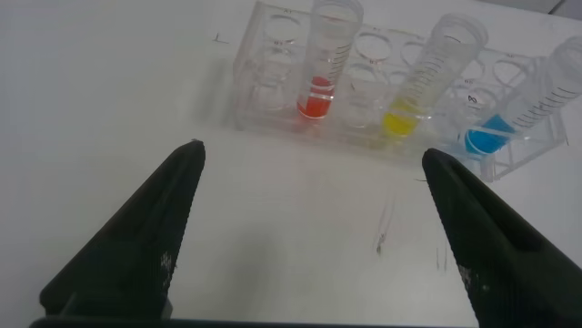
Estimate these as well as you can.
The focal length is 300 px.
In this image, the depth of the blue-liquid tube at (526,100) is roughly 197 millimetres.
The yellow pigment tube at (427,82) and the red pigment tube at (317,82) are 78 millimetres apart.
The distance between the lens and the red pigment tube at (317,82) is 226 millimetres.
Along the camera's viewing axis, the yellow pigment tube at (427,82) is 203 millimetres out.
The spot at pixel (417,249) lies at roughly 235 millimetres from the camera.
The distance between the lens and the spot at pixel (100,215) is 229 millimetres.
